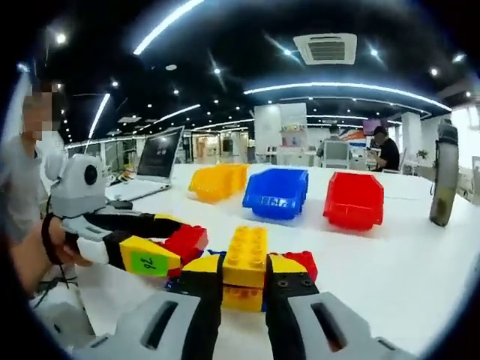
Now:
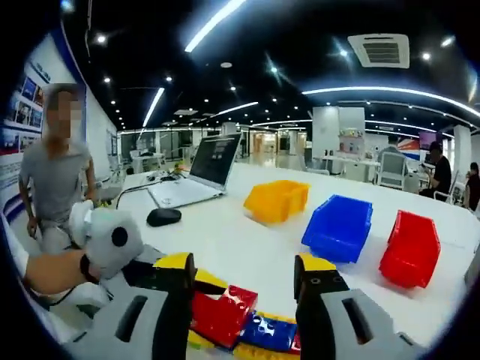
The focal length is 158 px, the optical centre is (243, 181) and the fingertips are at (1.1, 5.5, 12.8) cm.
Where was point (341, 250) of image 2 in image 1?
[282, 207]
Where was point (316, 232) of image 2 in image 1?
[254, 194]
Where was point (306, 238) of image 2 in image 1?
[245, 201]
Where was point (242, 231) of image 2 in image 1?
[190, 209]
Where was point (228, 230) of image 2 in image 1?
[177, 210]
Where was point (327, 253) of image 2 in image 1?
[268, 211]
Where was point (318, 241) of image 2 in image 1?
[257, 201]
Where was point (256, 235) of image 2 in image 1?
[203, 210]
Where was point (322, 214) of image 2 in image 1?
[258, 180]
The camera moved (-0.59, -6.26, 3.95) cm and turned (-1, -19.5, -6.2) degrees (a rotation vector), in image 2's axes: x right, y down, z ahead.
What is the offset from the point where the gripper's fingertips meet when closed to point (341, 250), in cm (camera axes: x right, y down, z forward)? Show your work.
Match in image 1: (282, 207)
Lens distortion: too large to triangulate
Estimated depth ≈ 20.8 cm
Right of the camera ≈ 16.3 cm
Down from the camera ≈ 11.4 cm
From the fingertips = (right, down, depth) - fingertips = (16.3, 11.4, 20.8) - (1.1, 5.5, 12.8) = (15.2, 5.9, 8.0) cm
If I closed now, would that point be between the fingertips? no
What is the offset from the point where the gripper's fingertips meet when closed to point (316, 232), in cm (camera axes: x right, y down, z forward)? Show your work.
Match in image 1: (254, 194)
Lens distortion: too large to triangulate
Estimated depth ≈ 25.9 cm
Right of the camera ≈ 13.3 cm
Down from the camera ≈ 9.3 cm
From the fingertips = (right, down, depth) - fingertips = (13.3, 9.3, 25.9) - (1.1, 5.5, 12.8) = (12.2, 3.8, 13.1) cm
If I closed now, would that point be between the fingertips? no
